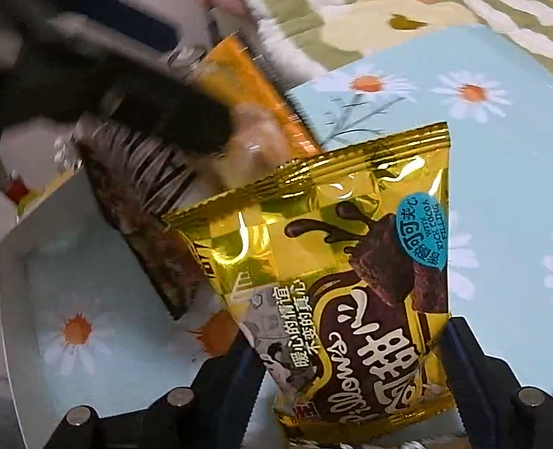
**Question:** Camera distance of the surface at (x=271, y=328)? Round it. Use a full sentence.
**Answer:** The surface at (x=271, y=328) sits 10 cm from the camera.

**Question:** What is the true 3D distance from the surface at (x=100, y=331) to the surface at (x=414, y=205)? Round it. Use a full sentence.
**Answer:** The direct distance between the surface at (x=100, y=331) and the surface at (x=414, y=205) works out to 19 cm.

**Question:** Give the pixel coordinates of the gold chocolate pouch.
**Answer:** (x=347, y=279)

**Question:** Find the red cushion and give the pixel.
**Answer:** I don't see any red cushion in this image.

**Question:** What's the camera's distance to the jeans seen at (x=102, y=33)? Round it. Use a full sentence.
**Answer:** I'd need a view that shows the jeans, and this one doesn't.

